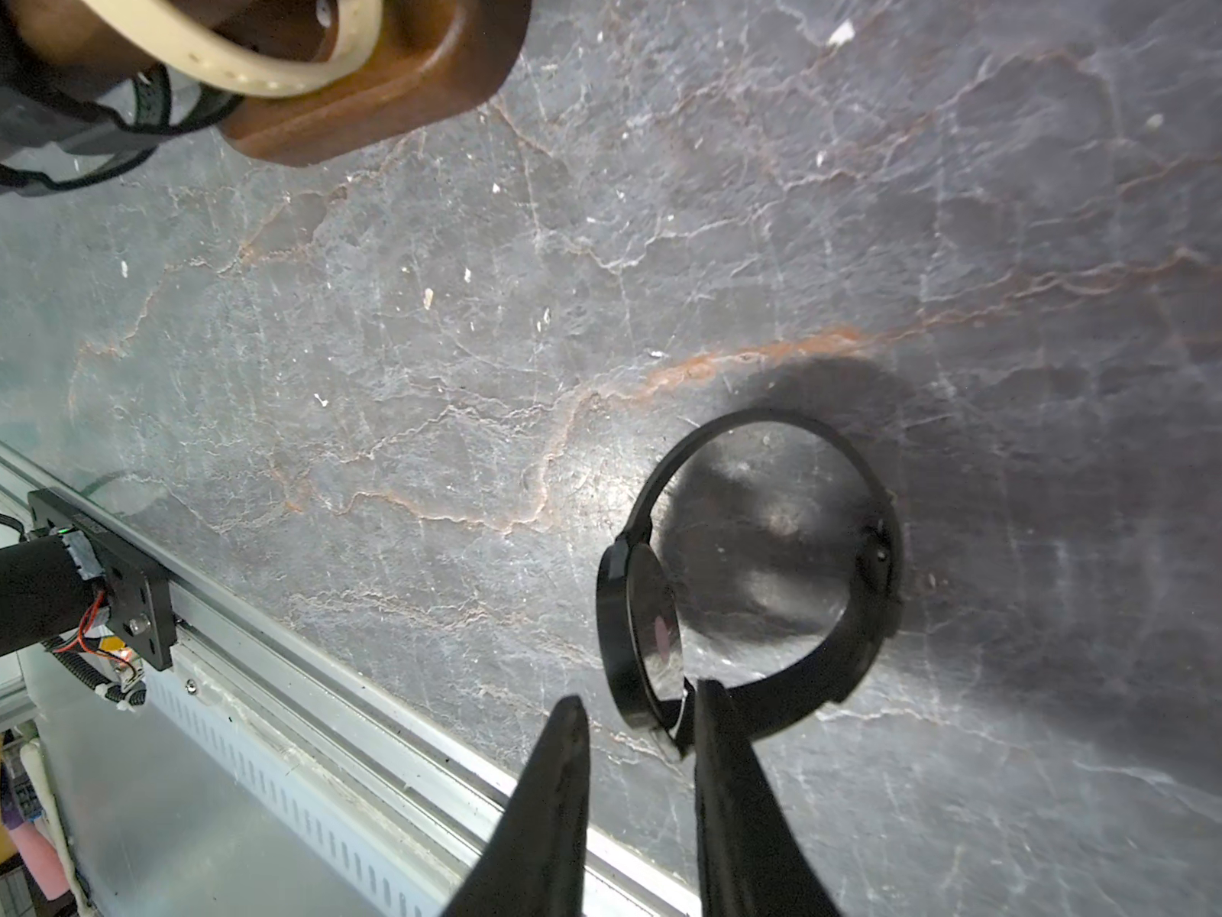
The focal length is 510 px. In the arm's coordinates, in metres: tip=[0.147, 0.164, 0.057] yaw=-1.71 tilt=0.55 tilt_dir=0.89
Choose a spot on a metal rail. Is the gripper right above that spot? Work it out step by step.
Metal rail: pixel (311, 666)
Where the gripper would land: (659, 704)
Gap right in the image: about -0.217 m
Gap up in the image: about -0.086 m (measured in the arm's xy plane; from this camera angle, the point appears above the landing spot)
Image right, in the arm's axes = (cos(yaw), sin(yaw)) = (cos(-1.71), sin(-1.71)) = (-0.139, -0.990)
Image up, in the arm's axes = (-sin(yaw), cos(yaw)) = (0.990, -0.139)
Move = gap right * image right + gap up * image up = -0.217 * (-0.139, -0.990) + (-0.086) * (0.990, -0.139) = (-0.055, 0.227) m
Target = tip + move = (0.147, 0.164) + (-0.055, 0.227) = (0.092, 0.391) m
Length of the move = sqrt((-0.055)^2 + 0.227^2) = 0.234 m
Lined up (within 0.02 m)? 0.234 >= 0.02, so no
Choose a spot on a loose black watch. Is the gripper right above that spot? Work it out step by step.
Loose black watch: pixel (876, 555)
Where the gripper would land: (659, 704)
Gap right in the image: about 0.036 m
Gap up in the image: about 0.025 m
Image right, in the arm's axes = (cos(yaw), sin(yaw)) = (cos(-1.71), sin(-1.71)) = (-0.139, -0.990)
Image up, in the arm's axes = (-sin(yaw), cos(yaw)) = (0.990, -0.139)
Move = gap right * image right + gap up * image up = 0.036 * (-0.139, -0.990) + 0.025 * (0.990, -0.139) = (0.020, -0.039) m
Target = tip + move = (0.147, 0.164) + (0.020, -0.039) = (0.167, 0.125) m
Length of the move = sqrt(0.020^2 + (-0.039)^2) = 0.044 m
Lined up (within 0.02 m)? 0.044 >= 0.02, so no
